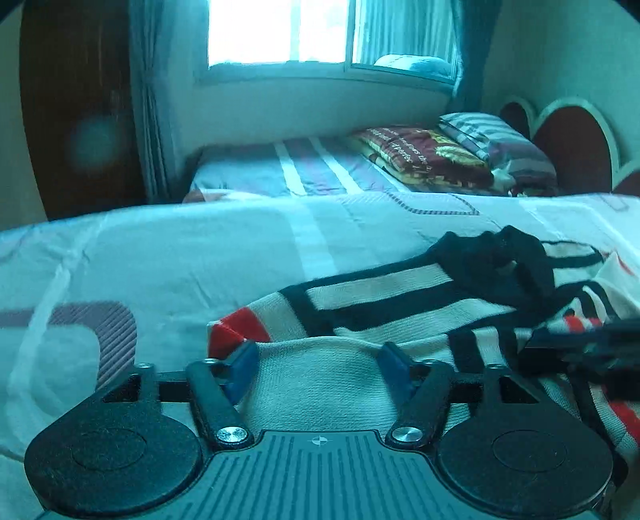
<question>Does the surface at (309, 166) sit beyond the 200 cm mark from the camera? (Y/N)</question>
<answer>N.</answer>
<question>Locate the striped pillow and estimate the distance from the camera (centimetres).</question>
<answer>(496, 140), 116.5 cm</answer>
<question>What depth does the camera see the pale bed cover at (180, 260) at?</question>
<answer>21.1 cm.</answer>
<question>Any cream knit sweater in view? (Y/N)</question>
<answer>Y.</answer>
